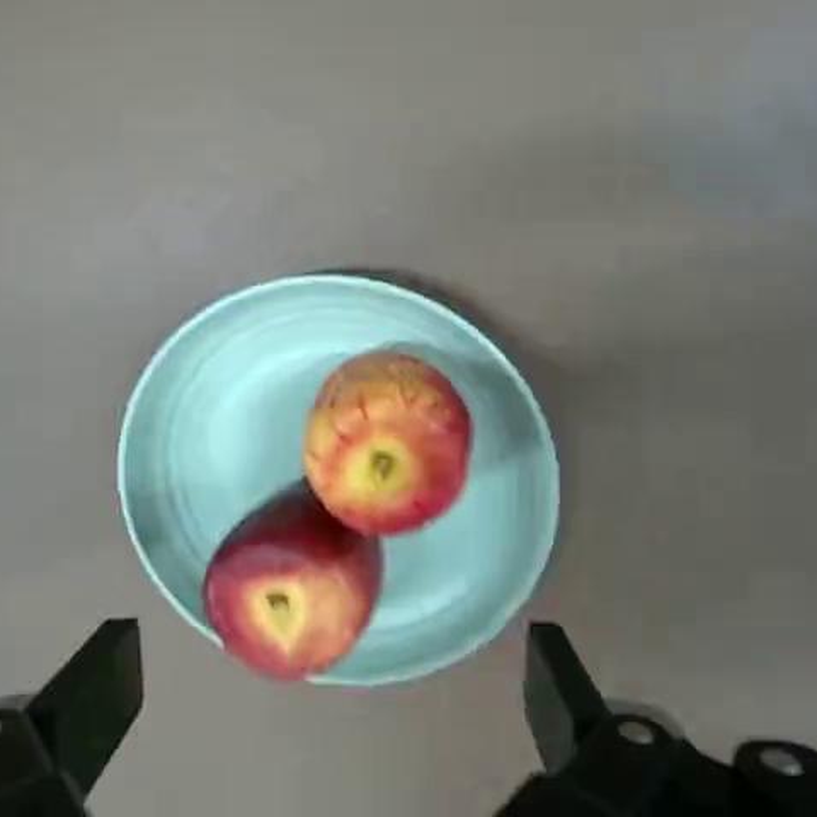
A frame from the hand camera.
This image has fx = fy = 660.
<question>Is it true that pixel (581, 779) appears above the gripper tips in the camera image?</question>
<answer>No.</answer>
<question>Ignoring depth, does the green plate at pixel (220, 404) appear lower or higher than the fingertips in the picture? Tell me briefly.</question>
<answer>In the picture, the green plate at pixel (220, 404) appears higher than the fingertips.</answer>
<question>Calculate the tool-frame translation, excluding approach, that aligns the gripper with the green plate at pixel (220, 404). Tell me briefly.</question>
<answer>The gripper should go 7cm left and 4cm up.</answer>
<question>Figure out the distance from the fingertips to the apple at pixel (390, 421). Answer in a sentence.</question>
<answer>The distance separating the apple at pixel (390, 421) from the fingertips is 10cm.</answer>
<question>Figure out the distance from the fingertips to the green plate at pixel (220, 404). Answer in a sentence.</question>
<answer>The distance separating the green plate at pixel (220, 404) from the fingertips is 18cm.</answer>
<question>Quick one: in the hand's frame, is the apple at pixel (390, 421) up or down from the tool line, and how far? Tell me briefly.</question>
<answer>It's 4cm up in the gripper's frame.</answer>
